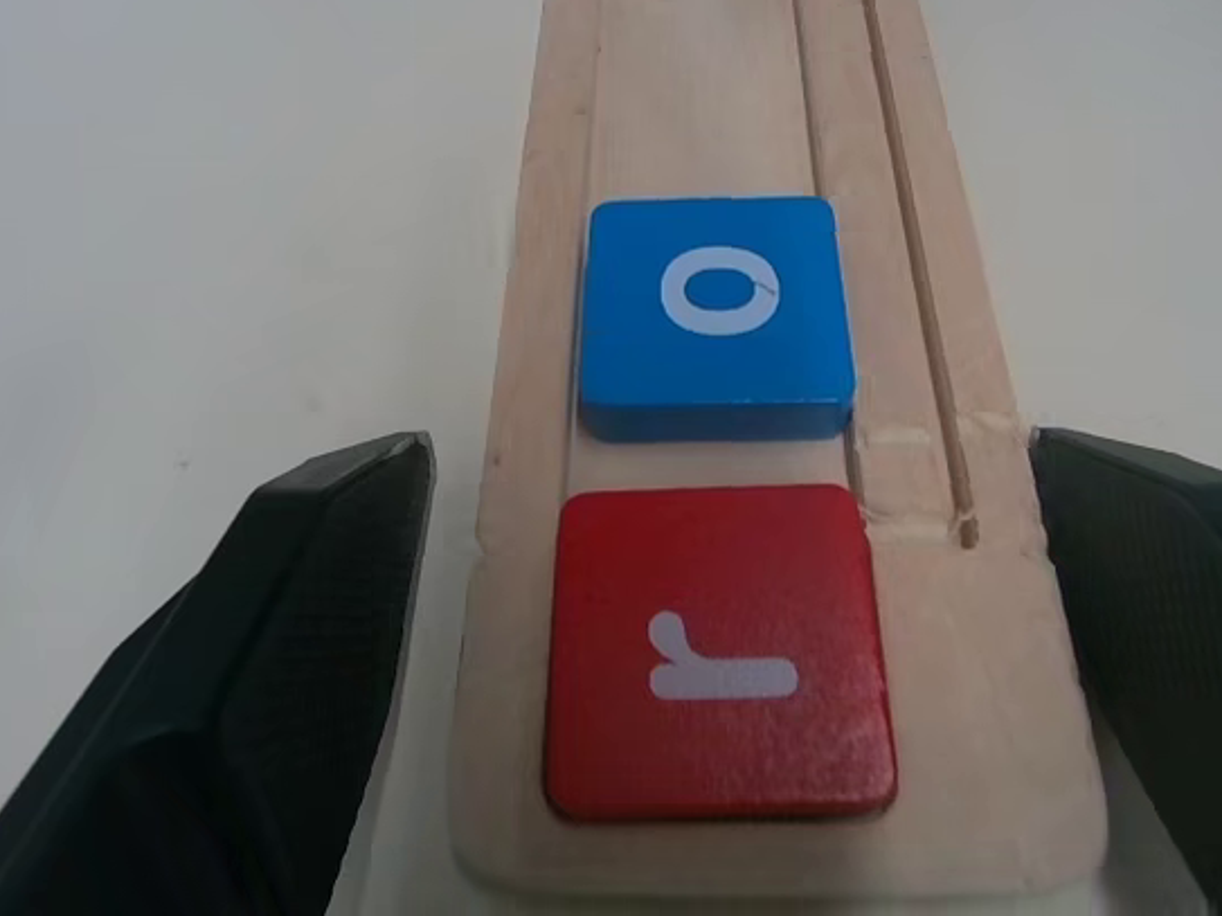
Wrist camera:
1. Which lies at a shorter distance from the camera: the wooden tray or the blue block?
Options: the wooden tray | the blue block
the blue block
2. need width of the blue block
Options: 2.9cm | 4.9cm
2.9cm
3. distance from the blue block at (x=716, y=325) to the wooden tray at (x=737, y=50)?
Options: 5.6cm | 3.8cm
5.6cm
